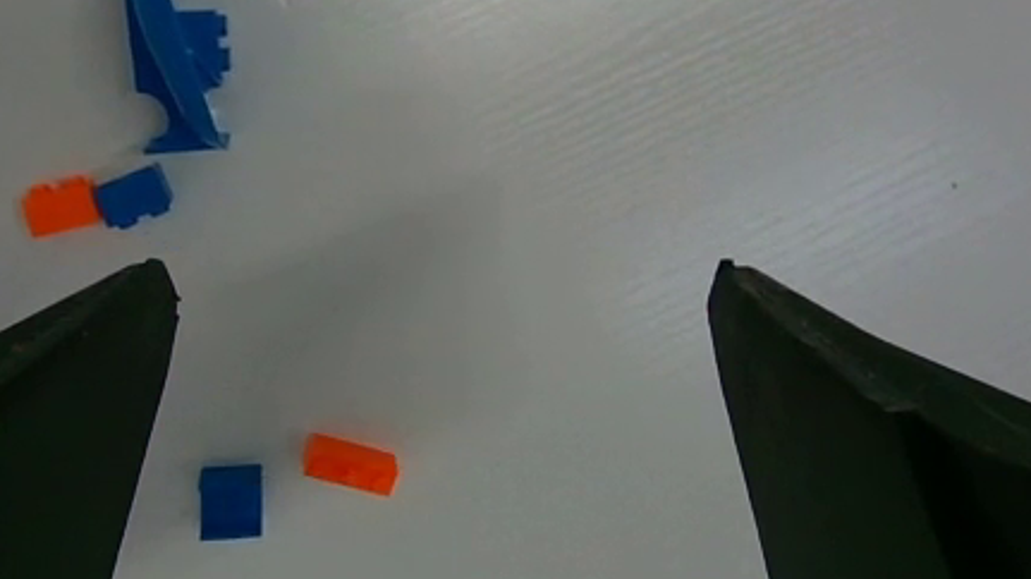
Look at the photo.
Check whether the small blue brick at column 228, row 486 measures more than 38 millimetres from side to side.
No
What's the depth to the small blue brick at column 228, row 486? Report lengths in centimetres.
24.1 centimetres
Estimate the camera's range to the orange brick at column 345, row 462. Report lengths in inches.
9.6 inches
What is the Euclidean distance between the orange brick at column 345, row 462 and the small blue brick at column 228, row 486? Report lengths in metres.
0.031 metres
